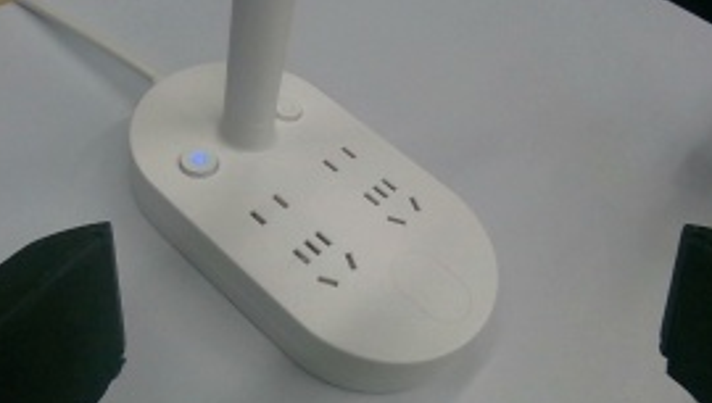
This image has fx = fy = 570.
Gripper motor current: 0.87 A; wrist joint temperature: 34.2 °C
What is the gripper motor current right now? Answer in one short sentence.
The gripper motor current is 0.87 A.
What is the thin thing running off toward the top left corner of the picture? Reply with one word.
Cord
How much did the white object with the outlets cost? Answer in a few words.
Can't tell from the photo.
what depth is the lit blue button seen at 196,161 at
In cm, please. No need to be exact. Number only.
23
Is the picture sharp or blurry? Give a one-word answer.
Blurry
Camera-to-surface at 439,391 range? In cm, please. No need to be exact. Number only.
23
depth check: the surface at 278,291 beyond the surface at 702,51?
nope
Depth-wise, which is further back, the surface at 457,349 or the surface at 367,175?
surface at 367,175
